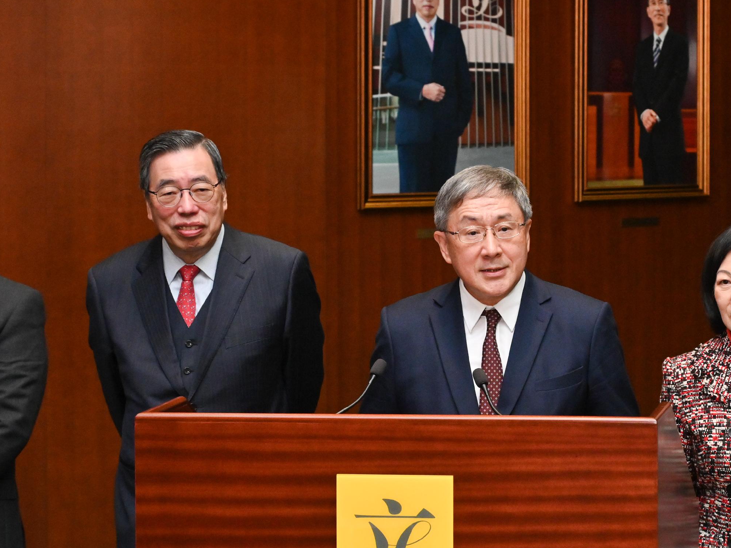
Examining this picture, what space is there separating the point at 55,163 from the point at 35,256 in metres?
0.38

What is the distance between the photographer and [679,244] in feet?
23.9

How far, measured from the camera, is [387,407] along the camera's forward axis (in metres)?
2.72

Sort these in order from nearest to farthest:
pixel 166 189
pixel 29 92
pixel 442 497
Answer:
pixel 442 497, pixel 166 189, pixel 29 92

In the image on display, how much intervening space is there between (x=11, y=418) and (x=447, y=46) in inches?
143

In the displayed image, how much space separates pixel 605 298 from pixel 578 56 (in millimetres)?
1182

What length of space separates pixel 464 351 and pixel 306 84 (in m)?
3.67

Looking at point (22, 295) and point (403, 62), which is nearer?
point (22, 295)

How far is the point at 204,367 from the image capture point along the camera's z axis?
3241 millimetres

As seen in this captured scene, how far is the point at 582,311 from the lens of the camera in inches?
107

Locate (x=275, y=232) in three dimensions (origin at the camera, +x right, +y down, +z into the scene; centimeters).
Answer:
(-38, -18, 618)

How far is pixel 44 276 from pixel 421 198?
166 cm

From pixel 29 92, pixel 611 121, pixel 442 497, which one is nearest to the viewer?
pixel 442 497

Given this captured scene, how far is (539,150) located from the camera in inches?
266

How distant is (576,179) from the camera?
6.86 meters

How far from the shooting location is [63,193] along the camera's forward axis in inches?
233

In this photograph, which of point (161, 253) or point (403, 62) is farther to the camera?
point (403, 62)

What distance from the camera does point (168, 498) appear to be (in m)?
1.98

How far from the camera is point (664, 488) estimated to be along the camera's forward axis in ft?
6.44

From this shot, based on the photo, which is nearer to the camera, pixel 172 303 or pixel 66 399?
pixel 172 303

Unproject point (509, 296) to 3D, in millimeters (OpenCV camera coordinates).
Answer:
(273, 43, 2694)

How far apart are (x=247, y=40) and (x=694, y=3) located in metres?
2.54

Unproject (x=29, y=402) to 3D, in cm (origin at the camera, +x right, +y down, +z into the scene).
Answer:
(-77, 30, 335)
